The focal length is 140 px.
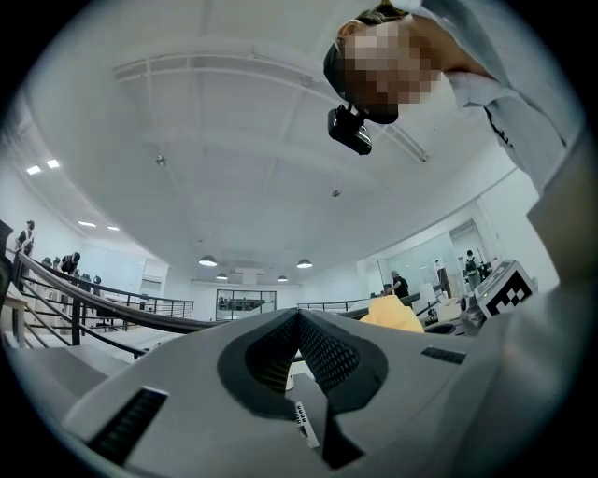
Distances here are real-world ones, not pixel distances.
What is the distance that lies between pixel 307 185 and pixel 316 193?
345 mm

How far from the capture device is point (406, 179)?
254.9 centimetres

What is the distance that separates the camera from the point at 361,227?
372.4cm

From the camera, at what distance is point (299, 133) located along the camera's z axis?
201.1 cm

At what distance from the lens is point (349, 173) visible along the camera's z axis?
2.773 m

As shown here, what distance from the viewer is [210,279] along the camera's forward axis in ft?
20.335

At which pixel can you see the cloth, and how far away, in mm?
(398, 315), 159 mm

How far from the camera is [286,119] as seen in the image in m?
1.777

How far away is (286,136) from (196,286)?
737.5cm

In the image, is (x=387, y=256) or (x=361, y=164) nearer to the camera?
(x=361, y=164)

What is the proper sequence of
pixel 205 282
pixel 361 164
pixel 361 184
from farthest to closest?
pixel 205 282 → pixel 361 184 → pixel 361 164

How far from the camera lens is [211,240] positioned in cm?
473.1

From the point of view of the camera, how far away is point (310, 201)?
3.551 meters

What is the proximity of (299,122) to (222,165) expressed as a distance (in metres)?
1.657

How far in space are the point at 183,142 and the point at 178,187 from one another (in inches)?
48.71

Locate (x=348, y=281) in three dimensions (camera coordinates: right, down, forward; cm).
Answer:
(168.7, 146.0, 459.3)

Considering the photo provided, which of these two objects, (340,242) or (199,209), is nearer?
(199,209)

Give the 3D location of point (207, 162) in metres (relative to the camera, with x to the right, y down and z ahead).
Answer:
(-1.796, -1.495, 2.273)
